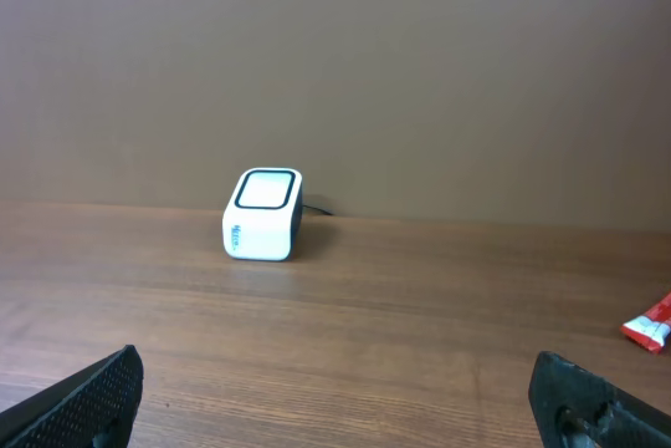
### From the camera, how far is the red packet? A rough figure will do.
Somewhere near 37 centimeters.

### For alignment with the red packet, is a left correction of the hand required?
No

